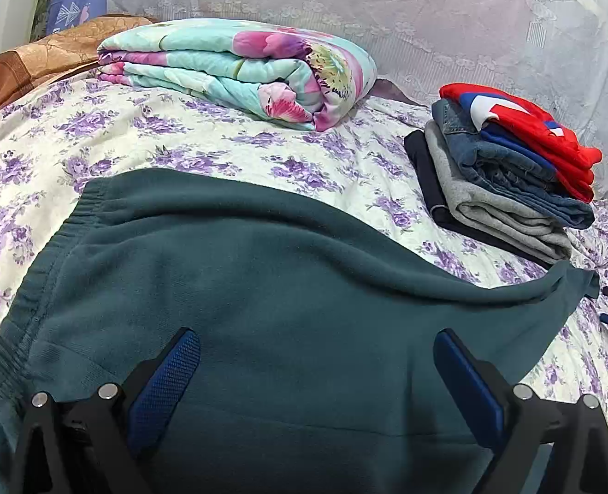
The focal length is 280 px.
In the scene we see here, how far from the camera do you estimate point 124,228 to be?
5.32 inches

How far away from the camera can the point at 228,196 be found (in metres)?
0.156

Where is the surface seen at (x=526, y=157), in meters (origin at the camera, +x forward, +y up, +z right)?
(0.231, 0.102, 0.244)

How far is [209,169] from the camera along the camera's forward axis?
201 mm

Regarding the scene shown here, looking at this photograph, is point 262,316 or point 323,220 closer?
point 262,316

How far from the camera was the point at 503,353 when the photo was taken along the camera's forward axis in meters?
0.151

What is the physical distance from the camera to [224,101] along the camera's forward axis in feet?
1.056

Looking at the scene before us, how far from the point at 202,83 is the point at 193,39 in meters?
0.074

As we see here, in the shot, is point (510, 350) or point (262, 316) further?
point (510, 350)

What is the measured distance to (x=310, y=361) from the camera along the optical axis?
0.119 meters

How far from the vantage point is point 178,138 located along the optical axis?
9.03 inches

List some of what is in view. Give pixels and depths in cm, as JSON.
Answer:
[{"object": "folded quilt", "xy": [236, 71], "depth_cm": 30.0}, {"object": "pants", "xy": [272, 319], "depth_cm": 12.7}, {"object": "bed", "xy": [87, 134], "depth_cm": 19.1}]

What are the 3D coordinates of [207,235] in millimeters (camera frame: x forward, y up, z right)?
(145, 6, -51)

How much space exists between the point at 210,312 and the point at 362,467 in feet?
0.307

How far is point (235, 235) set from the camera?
147 mm

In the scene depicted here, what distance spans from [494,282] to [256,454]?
25.2 cm

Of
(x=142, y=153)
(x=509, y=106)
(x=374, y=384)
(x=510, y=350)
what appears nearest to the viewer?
(x=374, y=384)

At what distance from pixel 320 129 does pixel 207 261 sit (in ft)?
0.803
